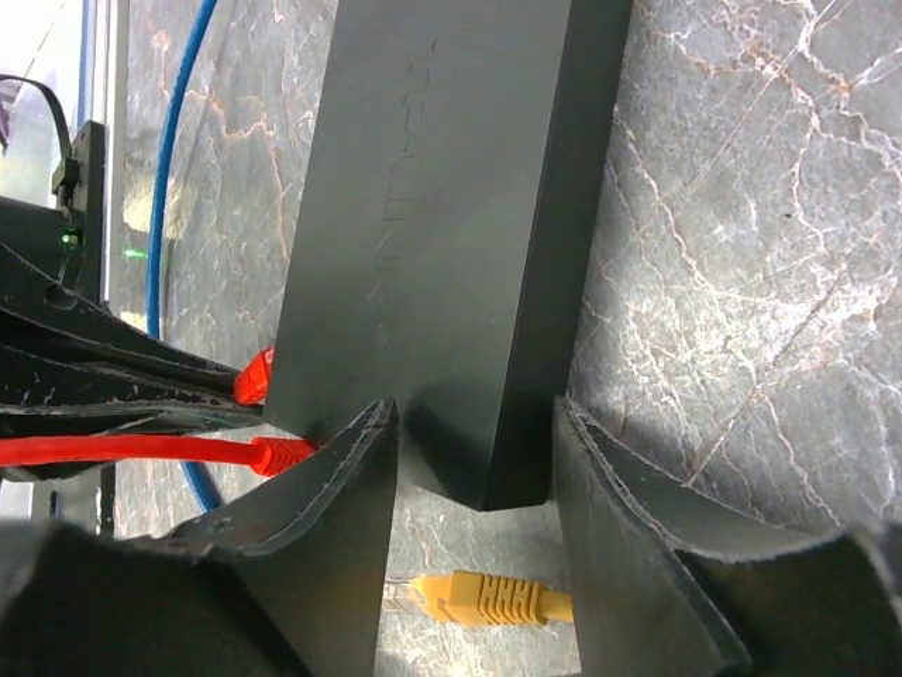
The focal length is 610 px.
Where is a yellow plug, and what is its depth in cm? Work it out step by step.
Location: (472, 600)
Edge pixels: (491, 576), (491, 625)
Span in pixels = 625 - 576 = 49 px
Physical span ≈ 1.1 cm
Distance from the camera = focal length × physical span / span in pixels = 610 × 1.1 / 49 = 13.7 cm
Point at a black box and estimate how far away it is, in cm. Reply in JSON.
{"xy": [447, 222], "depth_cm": 15.4}
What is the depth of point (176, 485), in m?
0.29
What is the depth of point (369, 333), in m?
0.17
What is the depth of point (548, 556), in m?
0.15
